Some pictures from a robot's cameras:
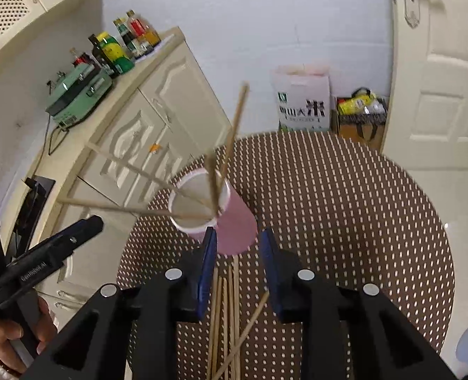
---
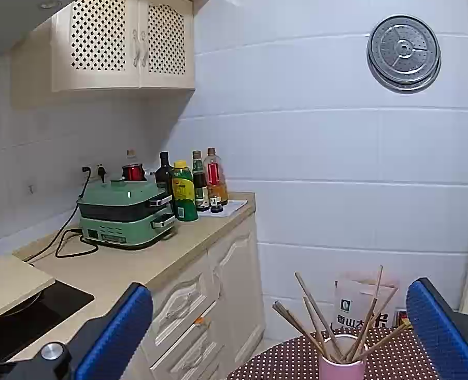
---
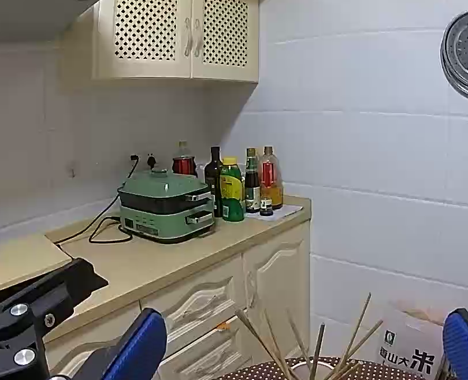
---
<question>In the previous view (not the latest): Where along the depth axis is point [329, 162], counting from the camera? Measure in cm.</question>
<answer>121.2</answer>
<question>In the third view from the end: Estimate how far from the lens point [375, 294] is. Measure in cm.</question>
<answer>6.3</answer>
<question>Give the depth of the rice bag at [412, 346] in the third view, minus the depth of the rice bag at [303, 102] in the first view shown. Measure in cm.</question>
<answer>17.7</answer>
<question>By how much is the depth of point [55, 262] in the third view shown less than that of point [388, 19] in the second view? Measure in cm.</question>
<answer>15.1</answer>
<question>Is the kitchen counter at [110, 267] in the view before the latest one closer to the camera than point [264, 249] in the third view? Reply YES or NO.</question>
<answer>YES</answer>
